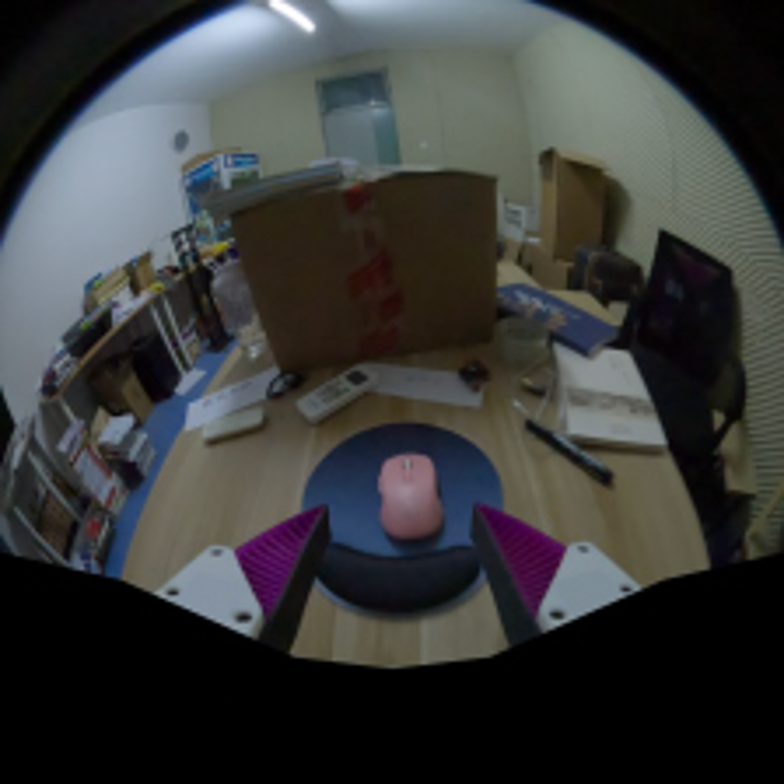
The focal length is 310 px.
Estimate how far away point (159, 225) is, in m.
2.102
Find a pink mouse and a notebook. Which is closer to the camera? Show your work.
Pink mouse: at (411, 509), depth ≈ 27.6 cm
Notebook: at (607, 400), depth ≈ 37.9 cm
Comparison: 27.6 < 37.9
Closer to the camera: pink mouse
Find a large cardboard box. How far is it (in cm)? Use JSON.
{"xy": [400, 264], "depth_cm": 44.8}
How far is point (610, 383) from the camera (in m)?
0.406
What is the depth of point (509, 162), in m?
2.570
